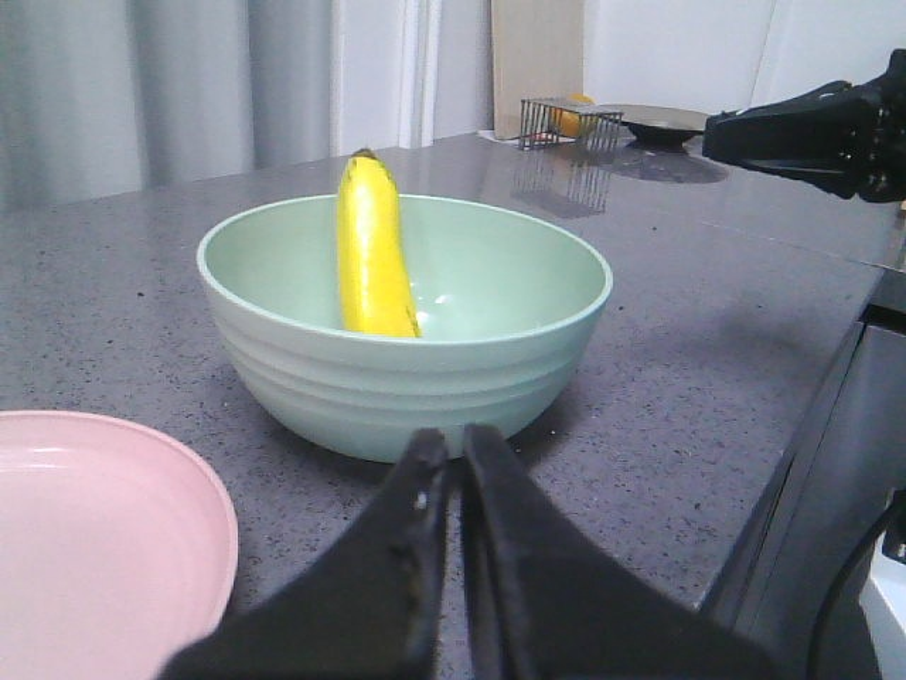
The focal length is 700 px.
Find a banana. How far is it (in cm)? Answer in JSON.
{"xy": [375, 293], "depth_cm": 37.8}
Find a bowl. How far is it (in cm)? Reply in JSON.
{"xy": [511, 291], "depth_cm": 41.8}
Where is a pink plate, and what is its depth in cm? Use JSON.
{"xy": [121, 537], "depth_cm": 27.1}
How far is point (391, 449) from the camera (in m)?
0.294
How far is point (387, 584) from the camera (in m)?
0.067
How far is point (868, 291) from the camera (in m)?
0.660
